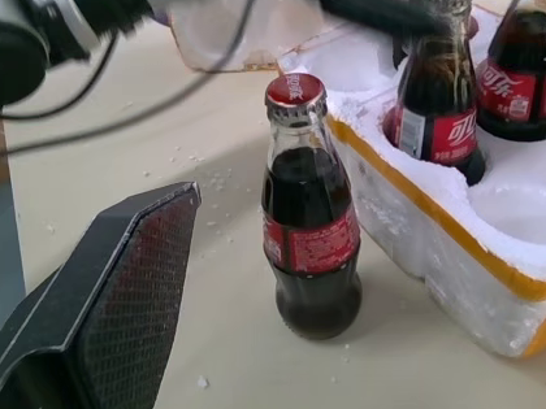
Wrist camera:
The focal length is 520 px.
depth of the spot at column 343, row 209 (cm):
26.7
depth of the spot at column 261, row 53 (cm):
53.1
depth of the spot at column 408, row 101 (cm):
29.3
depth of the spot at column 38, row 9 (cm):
29.6
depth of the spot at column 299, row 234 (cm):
26.5
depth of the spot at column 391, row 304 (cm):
34.3
